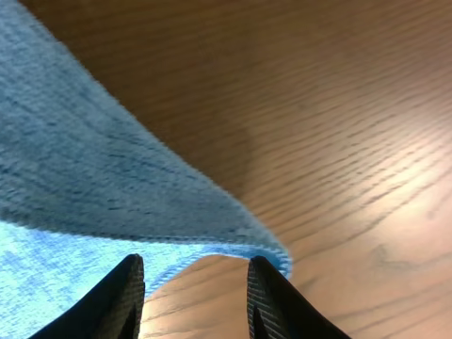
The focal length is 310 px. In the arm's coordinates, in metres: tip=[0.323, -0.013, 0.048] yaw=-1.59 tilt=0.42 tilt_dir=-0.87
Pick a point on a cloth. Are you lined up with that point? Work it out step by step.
Cloth: pixel (8, 257)
Spot straight below the gripper: (155, 220)
Error right in the picture ~ -0.065 m
Error up in the picture ~ -0.008 m
Picture right, in the arm's axes = (cos(yaw), sin(yaw)) = (cos(-1.59), sin(-1.59)) = (-0.019, -1.000)
Picture up, in the arm's axes = (-sin(yaw), cos(yaw)) = (1.000, -0.019)
Move = error right * picture right + error up * picture up = -0.065 * (-0.019, -1.000) + (-0.008) * (1.000, -0.019) = (-0.007, 0.065) m
Goal = tip + move = (0.323, -0.013) + (-0.007, 0.065) = (0.316, 0.052) m
Distance to move = sqrt((-0.007)**2 + 0.065**2) = 0.065 m
Lined up (within 0.02 m)? 0.065 >= 0.02, so no
